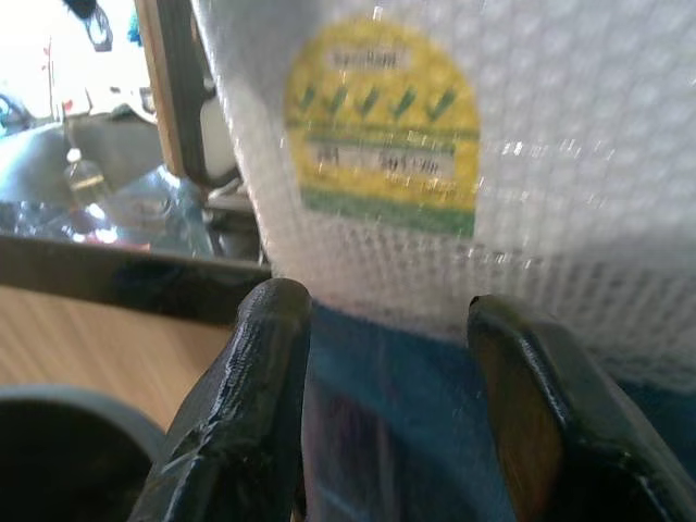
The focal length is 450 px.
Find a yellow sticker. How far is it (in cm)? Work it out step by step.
Location: (381, 121)
Opposite edges: (374, 216), (393, 21)
Apparent size = √((393 - 374)² + (216 - 21)²) = 196 px
True size ≈ 7.5 cm
Depth = focal length × true size / apparent size = 450 × 7.5 / 196 = 17.2 cm
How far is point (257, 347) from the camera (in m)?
0.069
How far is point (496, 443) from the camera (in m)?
0.087
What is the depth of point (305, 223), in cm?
21.6
